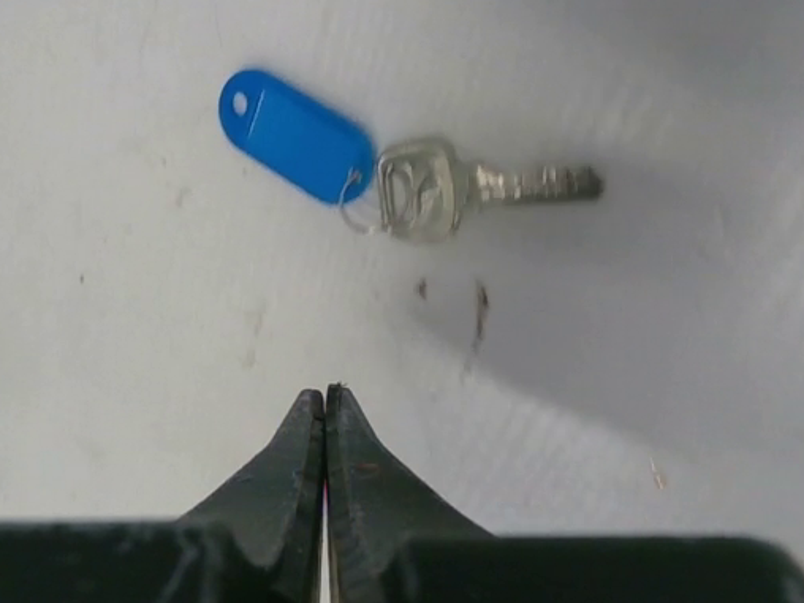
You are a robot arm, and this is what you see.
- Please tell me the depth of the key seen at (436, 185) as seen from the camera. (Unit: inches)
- Roughly 6.5 inches.
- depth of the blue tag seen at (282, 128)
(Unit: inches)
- Roughly 7.0 inches.
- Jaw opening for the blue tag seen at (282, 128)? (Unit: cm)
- Roughly 2.1 centimeters.
